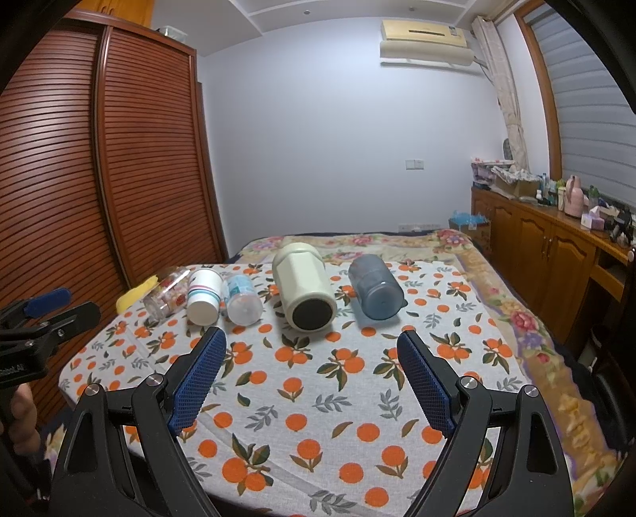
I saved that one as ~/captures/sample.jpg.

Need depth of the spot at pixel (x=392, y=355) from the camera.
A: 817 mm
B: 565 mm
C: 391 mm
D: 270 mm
D
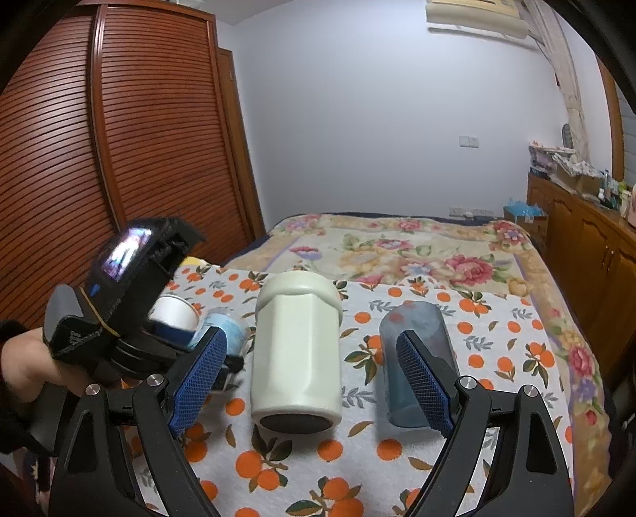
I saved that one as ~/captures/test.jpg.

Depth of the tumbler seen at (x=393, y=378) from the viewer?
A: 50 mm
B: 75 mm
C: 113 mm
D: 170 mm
D
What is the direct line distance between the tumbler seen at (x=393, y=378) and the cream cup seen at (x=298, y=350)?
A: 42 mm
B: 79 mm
B
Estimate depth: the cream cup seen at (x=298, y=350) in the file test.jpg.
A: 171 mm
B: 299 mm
A
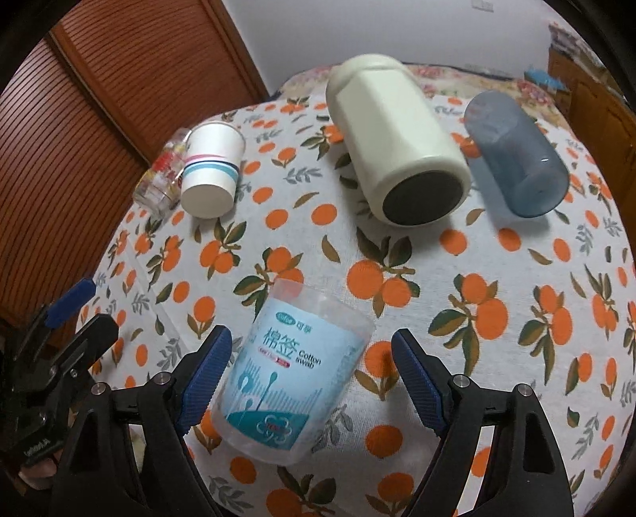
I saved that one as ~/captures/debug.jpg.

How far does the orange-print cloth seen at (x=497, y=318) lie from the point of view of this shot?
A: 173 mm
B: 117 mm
B
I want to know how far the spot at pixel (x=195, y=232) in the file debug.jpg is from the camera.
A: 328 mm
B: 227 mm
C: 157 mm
B
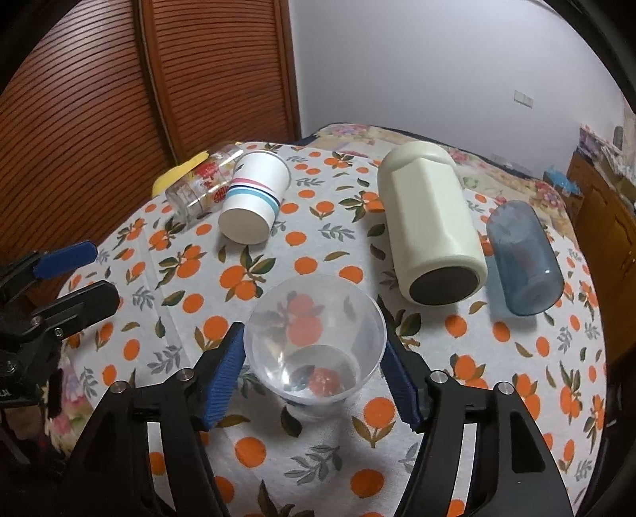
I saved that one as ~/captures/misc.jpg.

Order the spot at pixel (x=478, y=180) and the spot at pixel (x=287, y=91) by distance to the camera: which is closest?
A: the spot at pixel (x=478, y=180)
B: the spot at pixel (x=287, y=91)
A
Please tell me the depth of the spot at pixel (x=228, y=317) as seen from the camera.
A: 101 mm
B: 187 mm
B
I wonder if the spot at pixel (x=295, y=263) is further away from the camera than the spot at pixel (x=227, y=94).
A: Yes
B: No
B
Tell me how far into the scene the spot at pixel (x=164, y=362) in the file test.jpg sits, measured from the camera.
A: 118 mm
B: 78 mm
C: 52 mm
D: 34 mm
A
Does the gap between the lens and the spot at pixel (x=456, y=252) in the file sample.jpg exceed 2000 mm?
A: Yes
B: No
B
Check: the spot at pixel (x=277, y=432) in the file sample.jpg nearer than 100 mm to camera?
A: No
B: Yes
A
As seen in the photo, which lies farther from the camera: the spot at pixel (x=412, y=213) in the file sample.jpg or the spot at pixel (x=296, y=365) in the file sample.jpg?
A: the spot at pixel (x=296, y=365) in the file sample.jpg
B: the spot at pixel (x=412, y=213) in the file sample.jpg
B
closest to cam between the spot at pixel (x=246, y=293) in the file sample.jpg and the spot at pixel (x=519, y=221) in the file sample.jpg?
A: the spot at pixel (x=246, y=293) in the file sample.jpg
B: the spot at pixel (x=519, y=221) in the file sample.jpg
A
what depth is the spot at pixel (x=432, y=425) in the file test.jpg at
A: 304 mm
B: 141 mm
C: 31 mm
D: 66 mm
D
